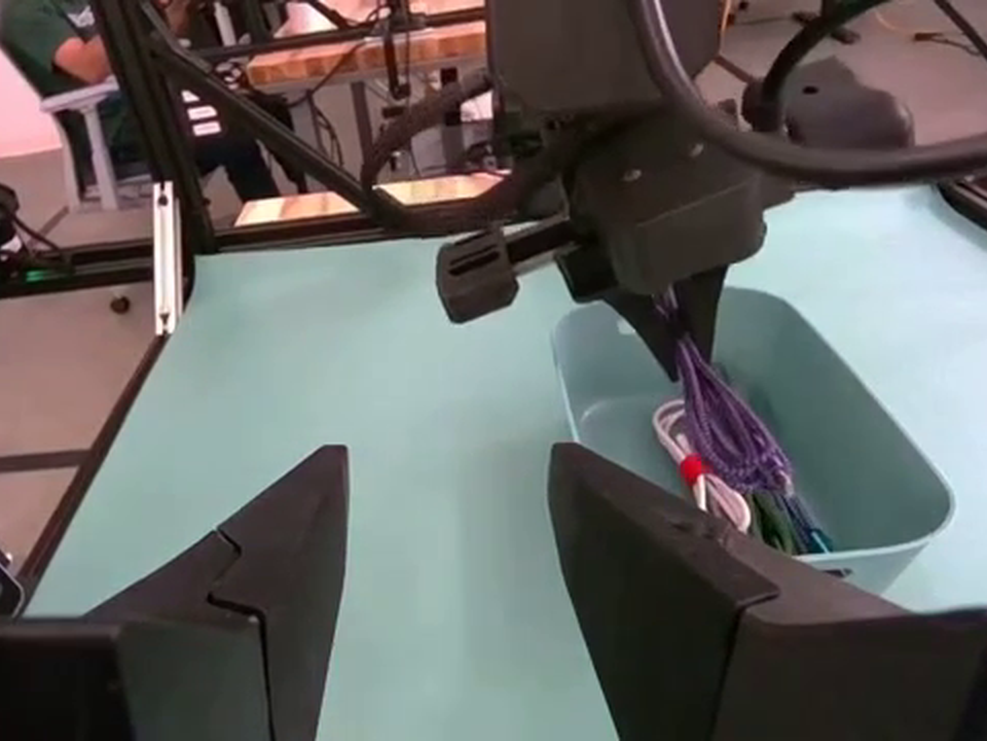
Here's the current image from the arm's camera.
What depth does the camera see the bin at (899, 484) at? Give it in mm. 303 mm.
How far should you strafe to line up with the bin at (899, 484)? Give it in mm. 217 mm right.
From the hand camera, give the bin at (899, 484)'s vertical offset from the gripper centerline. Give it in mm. 102 mm down.
